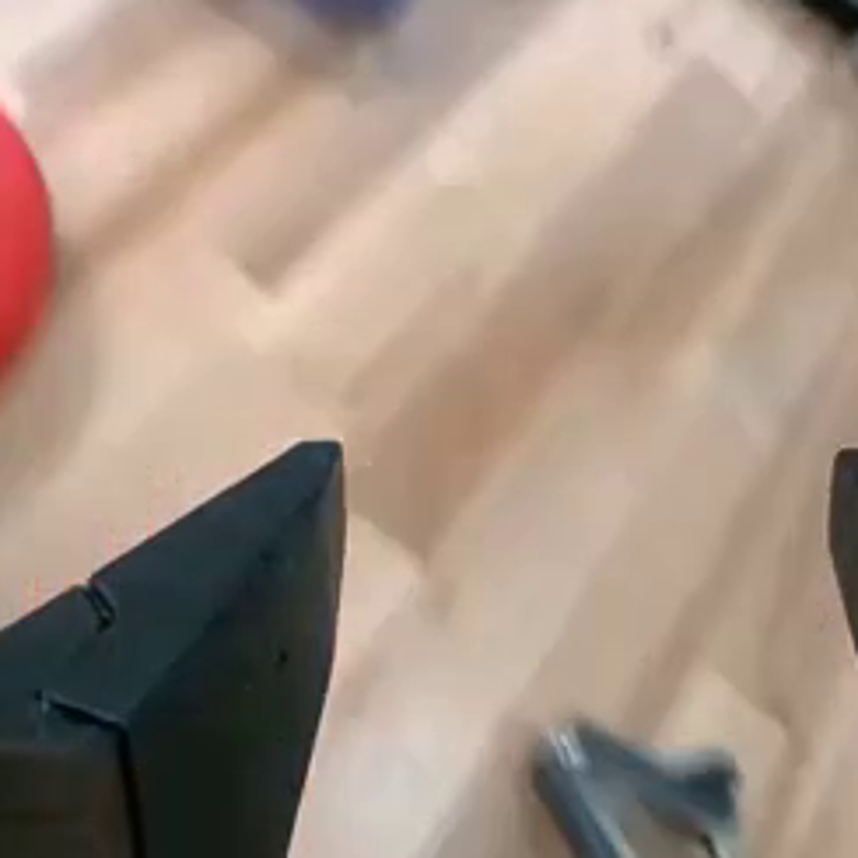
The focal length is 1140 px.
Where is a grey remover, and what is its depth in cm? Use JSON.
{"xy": [642, 810], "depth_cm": 30.8}
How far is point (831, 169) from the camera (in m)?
0.514
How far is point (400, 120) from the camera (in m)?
0.435
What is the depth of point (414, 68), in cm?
45.3
